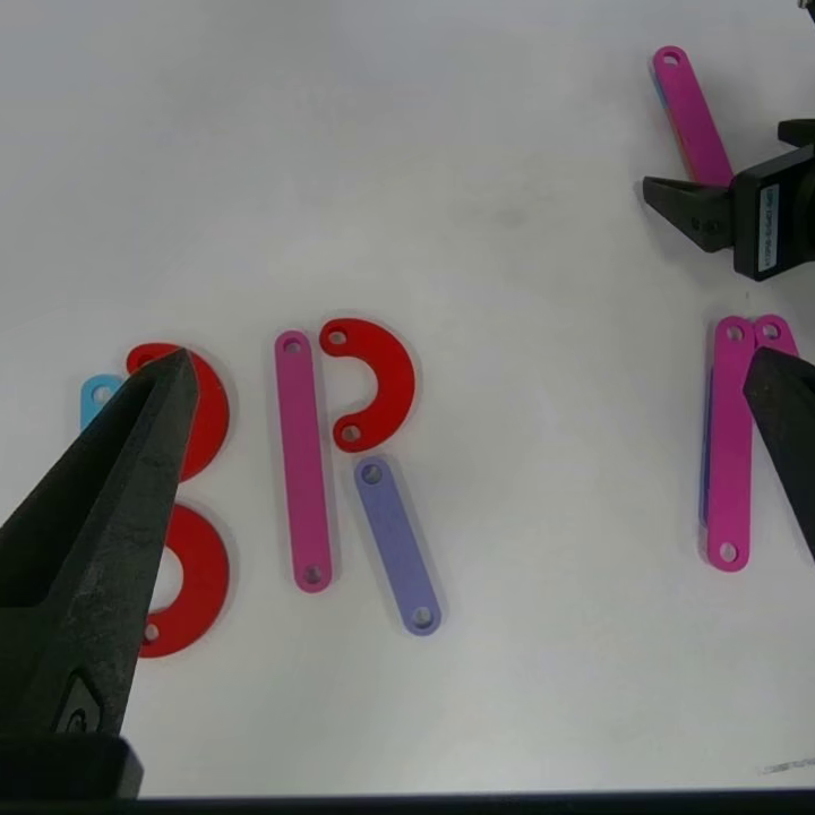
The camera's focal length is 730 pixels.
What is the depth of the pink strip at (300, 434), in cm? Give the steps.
Real size: about 13.0 cm
Edges: (292, 330), (314, 592)
Size in pixels = sqrt((314 - 292)^2 + (592 - 330)^2) = 263 px
Depth = focal length * real size / size in pixels = 730 * 13.0 / 263 = 36.1 cm
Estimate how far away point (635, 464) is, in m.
0.368
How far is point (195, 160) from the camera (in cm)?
40.5
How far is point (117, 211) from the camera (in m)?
0.394
